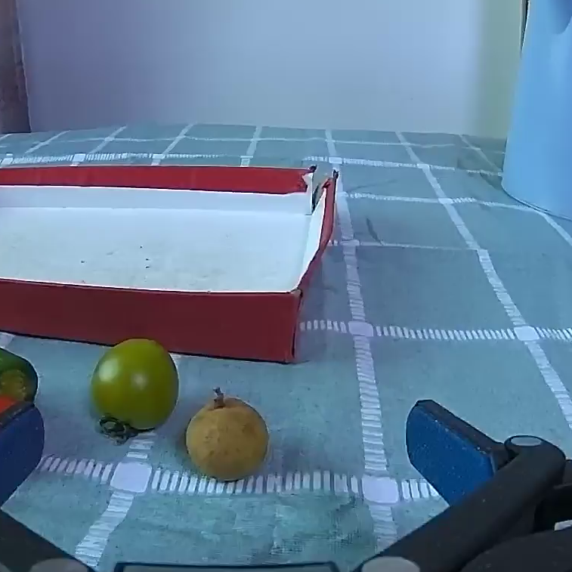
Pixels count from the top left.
Of the yellowish fruit located at x=225, y=434 and the red box, nearest the camera position is the yellowish fruit.
To fit around the yellowish fruit located at x=225, y=434, the fingers should spread 1 inch.
